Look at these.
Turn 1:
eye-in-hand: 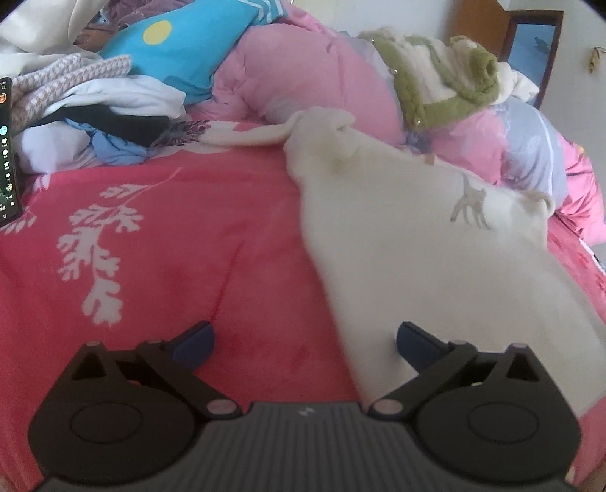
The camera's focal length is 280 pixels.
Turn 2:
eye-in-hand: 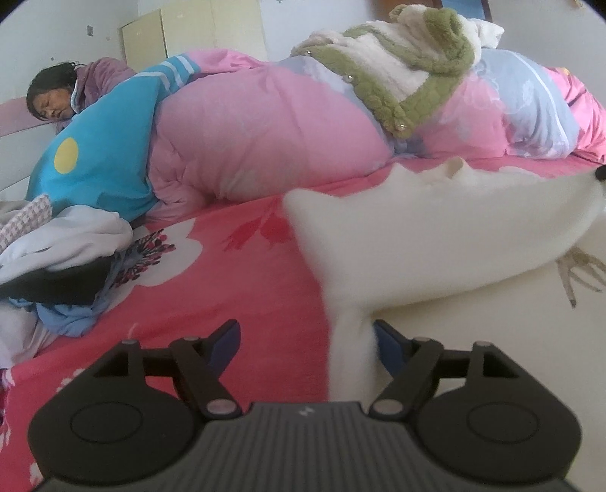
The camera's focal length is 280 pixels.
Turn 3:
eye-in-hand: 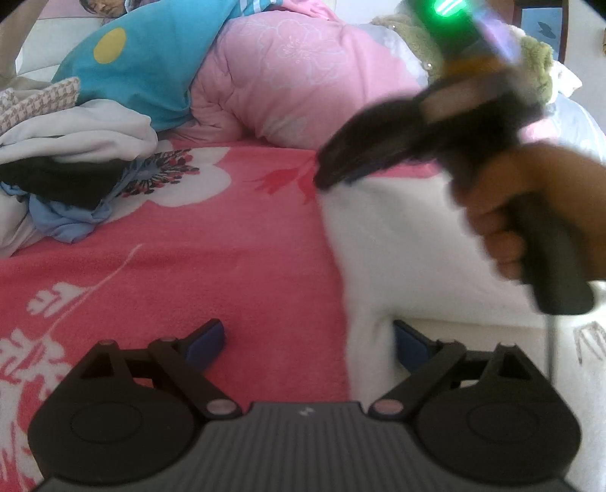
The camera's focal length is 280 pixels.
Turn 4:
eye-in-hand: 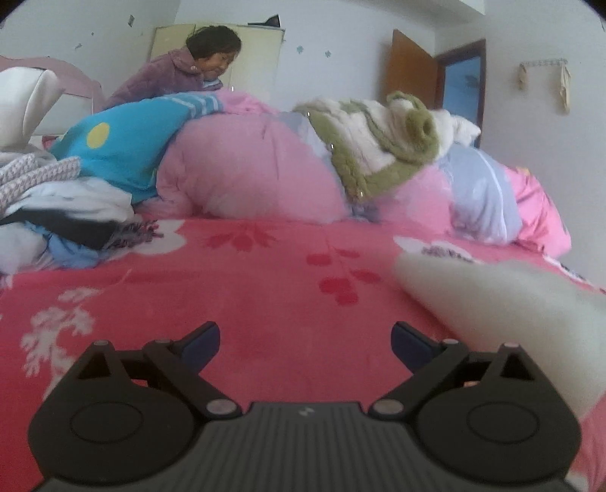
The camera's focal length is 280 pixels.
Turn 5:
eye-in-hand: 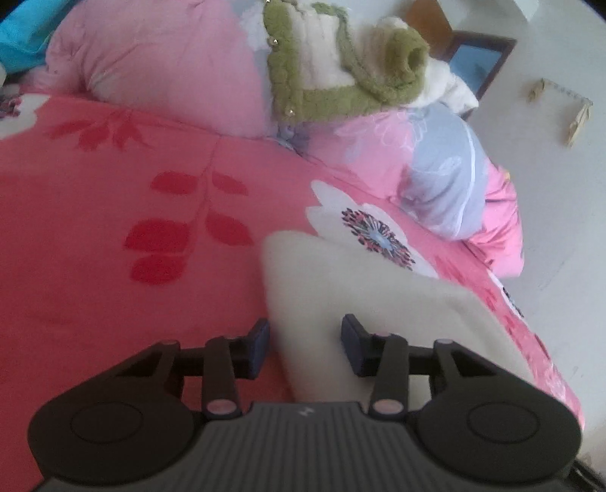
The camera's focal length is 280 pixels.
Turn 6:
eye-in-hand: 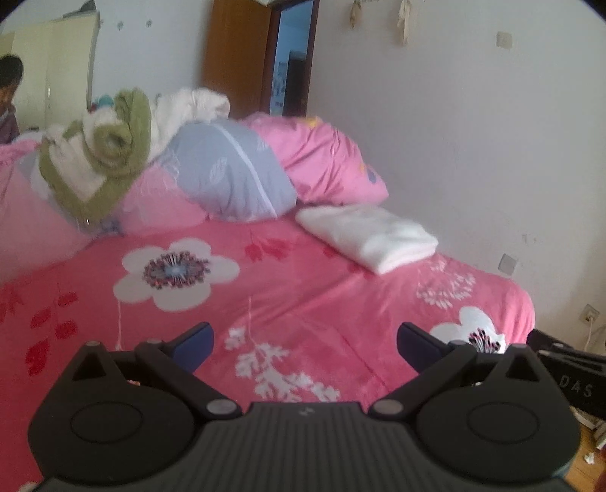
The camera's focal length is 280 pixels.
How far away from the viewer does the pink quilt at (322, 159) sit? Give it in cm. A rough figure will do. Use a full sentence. The image puts the pink quilt at (322, 159) at a depth of 77 cm.
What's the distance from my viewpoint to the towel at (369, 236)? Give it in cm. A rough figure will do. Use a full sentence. From the lens, the towel at (369, 236) is about 58 cm away.
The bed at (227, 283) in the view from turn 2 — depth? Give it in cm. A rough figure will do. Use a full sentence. The camera sees the bed at (227, 283) in the view from turn 2 at a depth of 26 cm.
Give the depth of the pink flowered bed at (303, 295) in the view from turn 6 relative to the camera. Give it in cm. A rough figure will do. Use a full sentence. The distance between the lens and the pink flowered bed at (303, 295) in the view from turn 6 is 48 cm.
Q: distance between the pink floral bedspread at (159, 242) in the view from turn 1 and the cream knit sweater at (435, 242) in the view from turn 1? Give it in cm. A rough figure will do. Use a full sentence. The segment joining the pink floral bedspread at (159, 242) in the view from turn 1 and the cream knit sweater at (435, 242) in the view from turn 1 has a length of 26 cm.
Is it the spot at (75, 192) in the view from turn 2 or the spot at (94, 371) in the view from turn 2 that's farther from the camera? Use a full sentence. For the spot at (75, 192) in the view from turn 2 versus the spot at (94, 371) in the view from turn 2, the deeper object is the spot at (75, 192) in the view from turn 2.
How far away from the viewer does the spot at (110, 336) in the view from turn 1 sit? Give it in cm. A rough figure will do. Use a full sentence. By my estimate, the spot at (110, 336) in the view from turn 1 is 13 cm from the camera.
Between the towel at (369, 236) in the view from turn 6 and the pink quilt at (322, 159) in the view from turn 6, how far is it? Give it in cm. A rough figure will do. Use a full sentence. The pink quilt at (322, 159) in the view from turn 6 and the towel at (369, 236) in the view from turn 6 are 31 cm apart.
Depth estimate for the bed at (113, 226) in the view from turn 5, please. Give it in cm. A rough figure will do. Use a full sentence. The range from the camera to the bed at (113, 226) in the view from turn 5 is 17 cm.
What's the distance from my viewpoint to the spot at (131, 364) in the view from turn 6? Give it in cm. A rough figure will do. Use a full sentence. Along the camera's viewing axis, the spot at (131, 364) in the view from turn 6 is 8 cm out.
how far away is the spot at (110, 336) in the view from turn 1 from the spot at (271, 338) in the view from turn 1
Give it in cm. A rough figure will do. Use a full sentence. The Euclidean distance from the spot at (271, 338) in the view from turn 1 to the spot at (110, 336) in the view from turn 1 measures 9 cm.
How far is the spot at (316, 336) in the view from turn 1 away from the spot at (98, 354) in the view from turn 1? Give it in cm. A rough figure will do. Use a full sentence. distance from the spot at (316, 336) in the view from turn 1 to the spot at (98, 354) in the view from turn 1 is roughly 12 cm
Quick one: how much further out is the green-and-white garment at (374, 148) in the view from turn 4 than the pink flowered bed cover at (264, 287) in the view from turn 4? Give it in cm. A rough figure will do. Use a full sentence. The front-to-back separation from the pink flowered bed cover at (264, 287) in the view from turn 4 back to the green-and-white garment at (374, 148) in the view from turn 4 is 24 cm.
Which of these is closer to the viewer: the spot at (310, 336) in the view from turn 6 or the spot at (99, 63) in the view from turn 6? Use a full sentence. For the spot at (310, 336) in the view from turn 6 versus the spot at (99, 63) in the view from turn 6, closer to the camera is the spot at (310, 336) in the view from turn 6.
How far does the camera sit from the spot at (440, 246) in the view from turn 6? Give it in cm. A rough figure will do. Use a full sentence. The spot at (440, 246) in the view from turn 6 is at a depth of 142 cm.
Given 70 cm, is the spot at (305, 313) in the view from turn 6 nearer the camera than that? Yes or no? Yes
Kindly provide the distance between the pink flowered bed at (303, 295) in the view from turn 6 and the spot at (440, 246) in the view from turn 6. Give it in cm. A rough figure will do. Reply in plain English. Straight-line distance, the pink flowered bed at (303, 295) in the view from turn 6 to the spot at (440, 246) in the view from turn 6: 121 cm.
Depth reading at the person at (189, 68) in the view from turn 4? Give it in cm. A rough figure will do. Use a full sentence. The person at (189, 68) in the view from turn 4 is at a depth of 80 cm.
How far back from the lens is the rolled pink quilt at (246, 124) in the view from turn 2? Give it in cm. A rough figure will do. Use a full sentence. The z-distance from the camera to the rolled pink quilt at (246, 124) in the view from turn 2 is 38 cm.
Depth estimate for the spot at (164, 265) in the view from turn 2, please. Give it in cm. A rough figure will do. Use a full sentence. By my estimate, the spot at (164, 265) in the view from turn 2 is 31 cm from the camera.
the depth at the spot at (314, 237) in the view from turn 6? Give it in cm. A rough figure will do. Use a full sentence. Measured from the camera, the spot at (314, 237) in the view from turn 6 is 70 cm away.
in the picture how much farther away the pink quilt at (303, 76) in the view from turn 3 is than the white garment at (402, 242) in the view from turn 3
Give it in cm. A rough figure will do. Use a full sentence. Seen from the camera, the pink quilt at (303, 76) in the view from turn 3 lies further off than the white garment at (402, 242) in the view from turn 3 by about 11 cm.
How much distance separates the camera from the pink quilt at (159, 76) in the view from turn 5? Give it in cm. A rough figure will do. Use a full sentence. From the lens, the pink quilt at (159, 76) in the view from turn 5 is about 28 cm away.
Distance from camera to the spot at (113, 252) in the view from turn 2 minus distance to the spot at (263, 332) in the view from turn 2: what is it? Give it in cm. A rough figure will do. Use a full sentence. Seen from the camera, the spot at (113, 252) in the view from turn 2 lies further off than the spot at (263, 332) in the view from turn 2 by about 8 cm.
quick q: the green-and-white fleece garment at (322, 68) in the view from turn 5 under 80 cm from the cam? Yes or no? Yes
